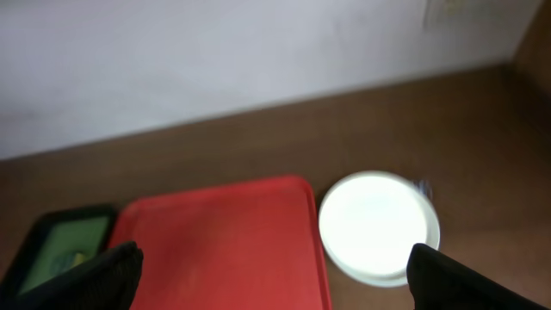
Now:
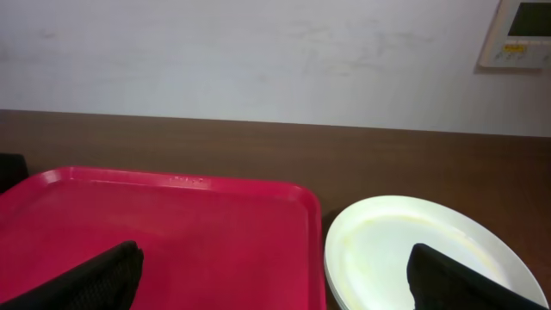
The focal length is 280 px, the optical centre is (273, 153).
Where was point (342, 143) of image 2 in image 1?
[323, 118]
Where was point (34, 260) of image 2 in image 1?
[159, 269]
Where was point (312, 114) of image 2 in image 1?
[295, 93]
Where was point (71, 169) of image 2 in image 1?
[141, 200]
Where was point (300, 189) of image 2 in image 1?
[298, 179]
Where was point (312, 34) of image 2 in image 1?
[278, 35]
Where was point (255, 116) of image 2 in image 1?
[249, 106]
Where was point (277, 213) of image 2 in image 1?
[287, 201]
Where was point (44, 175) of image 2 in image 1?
[127, 210]
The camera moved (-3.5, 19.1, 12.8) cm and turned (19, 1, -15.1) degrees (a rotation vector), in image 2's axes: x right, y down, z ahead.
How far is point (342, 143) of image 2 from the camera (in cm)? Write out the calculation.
Same point in image 1: (323, 118)
Lens distortion: small
Corrected for the turn = (323, 118) rotated by (-19, -1, 15.1) degrees = (314, 225)
Shift in y = 225 - 143 = 82 px
Pixels from centre = 225 - 153 = 72 px
Depth = (focal length · move down - pixels from centre · move ahead) / shift = (280 · 19.1 - 72 · 12.8) / 82 = (5348 - 921.6) / 82 = 4426.4 / 82 = 54.0 cm
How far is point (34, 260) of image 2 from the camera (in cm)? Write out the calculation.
Same point in image 1: (159, 269)
Lens distortion: small
Corrected for the turn = (159, 269) rotated by (-19, -1, 15.1) degrees = (83, 355)
Shift in y = 355 - 260 = 95 px
Pixels from centre = 355 - 153 = 202 px
Depth = (focal length · move down - pixels from centre · move ahead) / shift = (280 · 19.1 - 202 · 12.8) / 95 = (5348 - 2585.6) / 95 = 2762.4 / 95 = 29.1 cm
